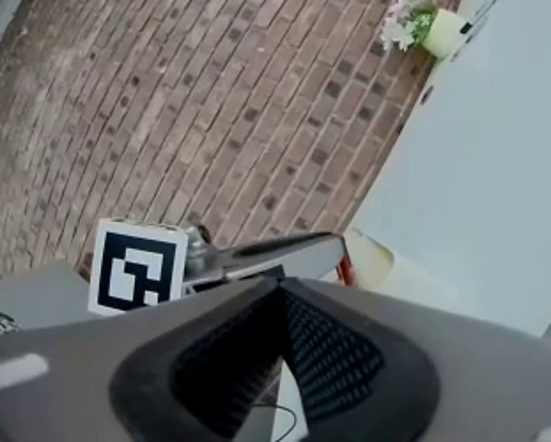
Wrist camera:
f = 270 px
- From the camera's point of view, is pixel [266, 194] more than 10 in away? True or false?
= True
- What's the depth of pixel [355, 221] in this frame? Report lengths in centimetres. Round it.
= 71
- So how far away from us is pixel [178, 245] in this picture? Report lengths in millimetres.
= 171
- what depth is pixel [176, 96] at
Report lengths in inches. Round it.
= 29
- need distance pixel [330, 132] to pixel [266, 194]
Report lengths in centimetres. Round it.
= 25
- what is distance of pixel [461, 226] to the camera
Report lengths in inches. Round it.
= 11
